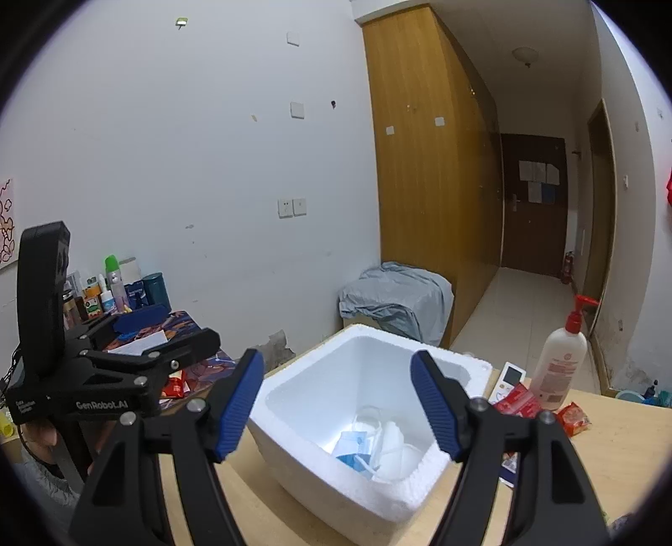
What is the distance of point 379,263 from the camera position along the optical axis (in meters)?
1.880

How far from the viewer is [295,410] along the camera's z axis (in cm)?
24.1

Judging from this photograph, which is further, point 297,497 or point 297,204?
point 297,204

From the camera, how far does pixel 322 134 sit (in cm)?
125.7

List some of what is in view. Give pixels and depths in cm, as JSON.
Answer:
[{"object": "foam box", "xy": [332, 458], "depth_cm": 14.4}, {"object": "blue mask", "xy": [353, 447], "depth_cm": 27.0}]

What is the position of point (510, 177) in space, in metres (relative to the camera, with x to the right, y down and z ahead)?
(2.535, -1.586, 2.868)

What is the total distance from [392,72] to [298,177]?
109.8cm

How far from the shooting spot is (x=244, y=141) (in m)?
0.954

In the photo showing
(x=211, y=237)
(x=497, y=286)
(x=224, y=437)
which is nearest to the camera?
(x=224, y=437)

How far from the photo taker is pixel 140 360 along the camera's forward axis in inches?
4.00

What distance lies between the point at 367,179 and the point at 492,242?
183.4 cm

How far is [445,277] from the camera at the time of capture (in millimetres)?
1580

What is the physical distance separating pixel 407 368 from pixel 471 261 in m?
1.787

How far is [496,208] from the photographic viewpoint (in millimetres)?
2543

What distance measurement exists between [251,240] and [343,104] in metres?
1.039

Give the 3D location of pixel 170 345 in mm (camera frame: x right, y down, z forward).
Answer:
(-95, 34, 123)

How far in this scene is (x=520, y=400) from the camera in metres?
0.273

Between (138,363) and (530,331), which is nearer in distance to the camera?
(138,363)
